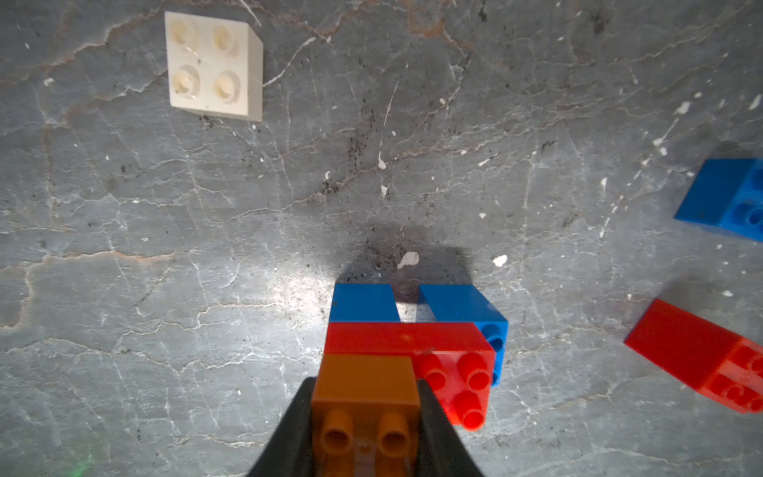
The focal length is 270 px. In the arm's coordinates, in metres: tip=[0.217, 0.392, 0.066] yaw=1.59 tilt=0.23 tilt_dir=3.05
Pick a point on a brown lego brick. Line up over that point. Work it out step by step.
Brown lego brick: pixel (365, 371)
Where the gripper would land: (369, 391)
Error right in the image ≈ -0.002 m
Error up in the image ≈ 0.011 m
Image right, in the arm's axes = (cos(yaw), sin(yaw)) = (cos(1.59), sin(1.59)) = (-0.019, 1.000)
Image up, in the arm's axes = (-sin(yaw), cos(yaw)) = (-1.000, -0.019)
Move = error right * image right + error up * image up = -0.002 * (-0.019, 1.000) + 0.011 * (-1.000, -0.019) = (-0.011, -0.002) m
Goal = tip + move = (0.217, 0.392) + (-0.011, -0.002) = (0.206, 0.390) m
Distance to move = sqrt((-0.011)^2 + (-0.002)^2) = 0.011 m
Lined up before the move (within 0.02 m)? 0.011 < 0.02, so yes
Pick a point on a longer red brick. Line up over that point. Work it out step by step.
Longer red brick: pixel (412, 341)
Where the gripper would land: (369, 391)
Error right in the image ≈ 0.017 m
Error up in the image ≈ 0.010 m
Image right, in the arm's axes = (cos(yaw), sin(yaw)) = (cos(1.59), sin(1.59)) = (-0.019, 1.000)
Image up, in the arm's axes = (-sin(yaw), cos(yaw)) = (-1.000, -0.019)
Move = error right * image right + error up * image up = 0.017 * (-0.019, 1.000) + 0.010 * (-1.000, -0.019) = (-0.010, 0.017) m
Goal = tip + move = (0.217, 0.392) + (-0.010, 0.017) = (0.207, 0.409) m
Distance to move = sqrt((-0.010)^2 + 0.017^2) = 0.01972 m
Lined up before the move (within 0.02 m)? 0.01972 < 0.02, so yes
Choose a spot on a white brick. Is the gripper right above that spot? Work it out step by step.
White brick: pixel (212, 62)
Where the gripper would land: (369, 391)
Error right in the image ≈ -0.062 m
Error up in the image ≈ 0.109 m
Image right, in the arm's axes = (cos(yaw), sin(yaw)) = (cos(1.59), sin(1.59)) = (-0.019, 1.000)
Image up, in the arm's axes = (-sin(yaw), cos(yaw)) = (-1.000, -0.019)
Move = error right * image right + error up * image up = -0.062 * (-0.019, 1.000) + 0.109 * (-1.000, -0.019) = (-0.108, -0.064) m
Goal = tip + move = (0.217, 0.392) + (-0.108, -0.064) = (0.109, 0.328) m
Distance to move = sqrt((-0.108)^2 + (-0.064)^2) = 0.126 m
Lined up (within 0.02 m)? 0.126 >= 0.02, so no
